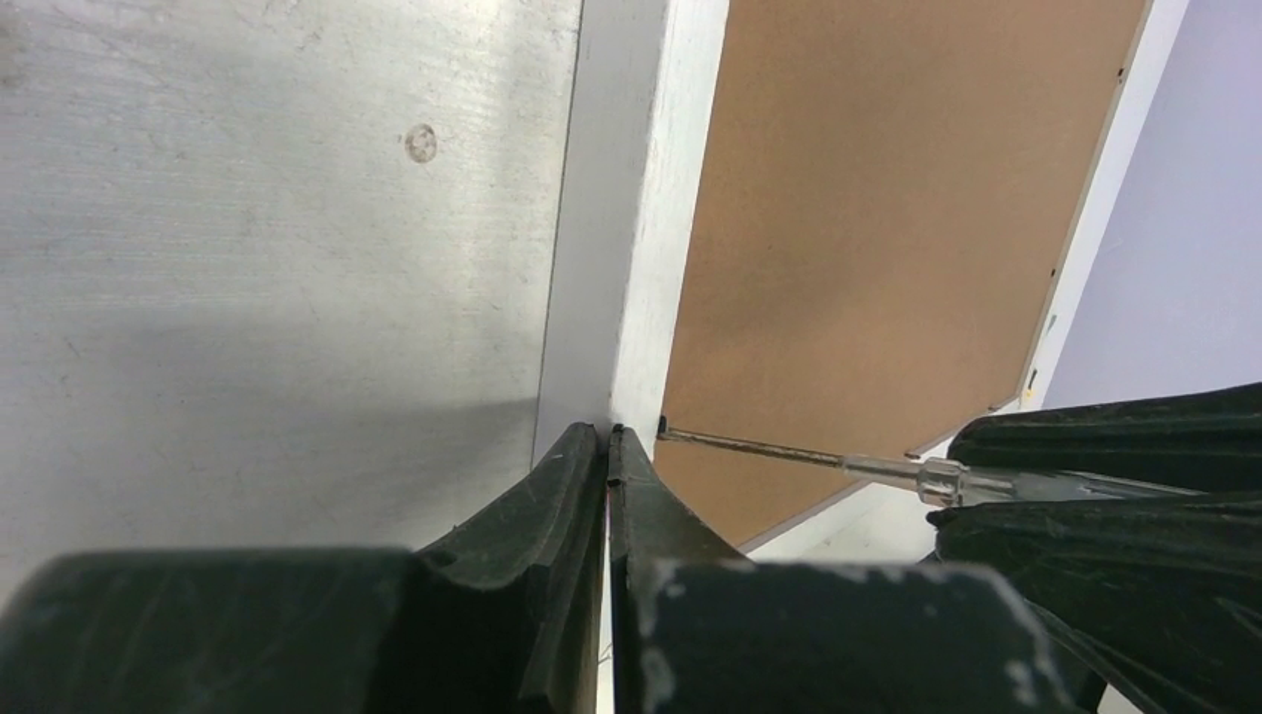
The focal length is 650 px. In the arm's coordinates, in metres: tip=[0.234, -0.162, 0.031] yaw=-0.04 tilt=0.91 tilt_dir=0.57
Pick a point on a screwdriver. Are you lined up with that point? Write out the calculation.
Screwdriver: at (953, 484)
Where the gripper would land if lowered straight down: (545, 407)
Gap right in the picture ≈ 0.029 m
Gap up in the picture ≈ 0.005 m (measured parallel to the ground, though from here the point appears below the landing spot)
Picture right, in the arm's axes = (cos(yaw), sin(yaw)) = (cos(-0.04), sin(-0.04)) = (0.999, -0.040)
Picture up, in the arm's axes = (-sin(yaw), cos(yaw)) = (0.040, 0.999)
Move = gap right · picture right + gap up · picture up = 0.029 · (0.999, -0.040) + 0.005 · (0.040, 0.999) = (0.029, 0.004) m
Goal = tip + move = (0.234, -0.162) + (0.029, 0.004) = (0.263, -0.158) m
Distance to move = √(0.029² + 0.004²) = 0.029 m
Lined up (within 0.02 m)? 0.029 ≥ 0.02, so no
